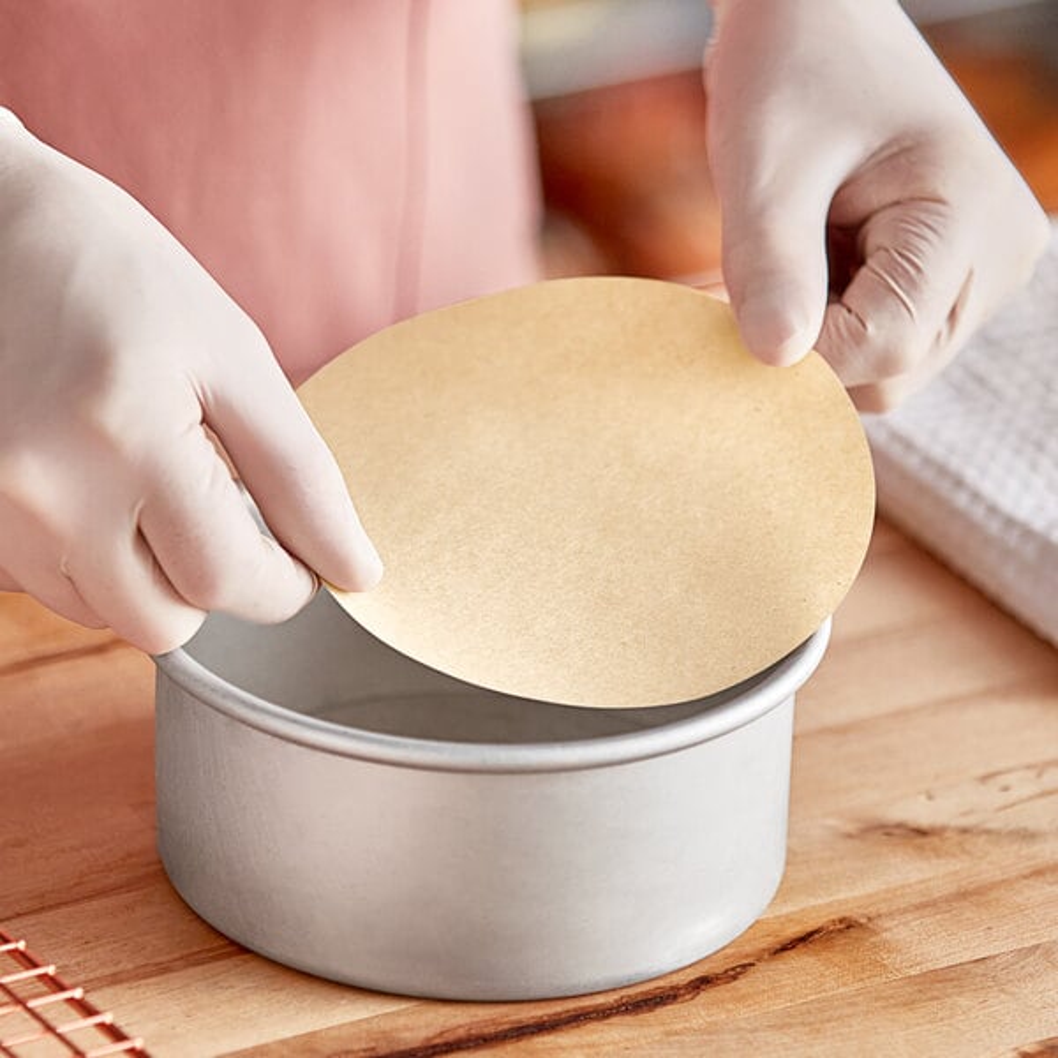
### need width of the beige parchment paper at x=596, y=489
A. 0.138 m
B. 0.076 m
A

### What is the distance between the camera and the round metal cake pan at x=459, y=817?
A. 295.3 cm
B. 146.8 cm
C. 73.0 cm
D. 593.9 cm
C

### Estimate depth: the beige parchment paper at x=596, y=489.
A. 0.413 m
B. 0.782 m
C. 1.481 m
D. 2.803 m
B

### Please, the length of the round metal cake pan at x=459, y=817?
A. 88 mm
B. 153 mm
B

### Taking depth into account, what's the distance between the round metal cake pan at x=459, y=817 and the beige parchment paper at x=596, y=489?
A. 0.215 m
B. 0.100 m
B

